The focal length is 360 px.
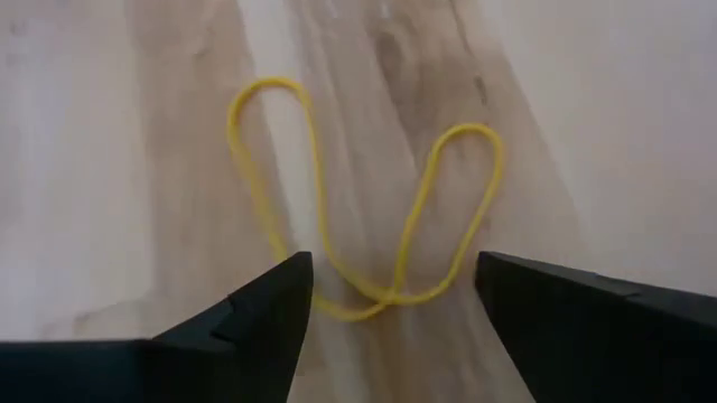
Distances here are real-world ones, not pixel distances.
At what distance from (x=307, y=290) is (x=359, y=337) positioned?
0.95 inches

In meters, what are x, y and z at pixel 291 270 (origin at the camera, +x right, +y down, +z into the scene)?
(-0.016, 0.016, 0.087)

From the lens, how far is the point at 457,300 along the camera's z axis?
0.353 ft

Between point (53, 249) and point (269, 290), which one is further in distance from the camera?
point (53, 249)

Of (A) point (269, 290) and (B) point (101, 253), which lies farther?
(B) point (101, 253)

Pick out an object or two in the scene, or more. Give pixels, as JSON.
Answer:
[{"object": "yellow rubber band", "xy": [421, 199]}]

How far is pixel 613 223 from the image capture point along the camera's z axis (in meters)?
0.11

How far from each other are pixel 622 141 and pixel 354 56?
94 millimetres

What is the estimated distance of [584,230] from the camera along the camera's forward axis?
110 mm

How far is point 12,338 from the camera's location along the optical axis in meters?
0.11

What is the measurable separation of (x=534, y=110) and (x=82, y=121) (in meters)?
0.16

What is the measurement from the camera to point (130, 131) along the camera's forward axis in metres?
0.13

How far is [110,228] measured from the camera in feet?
0.39

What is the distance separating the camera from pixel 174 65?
0.13m

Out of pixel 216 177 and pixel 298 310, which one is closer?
pixel 298 310

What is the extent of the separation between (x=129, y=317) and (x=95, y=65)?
95mm

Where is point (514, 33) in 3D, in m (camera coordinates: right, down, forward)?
(0.055, -0.061, 0.129)

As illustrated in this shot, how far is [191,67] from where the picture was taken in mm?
133
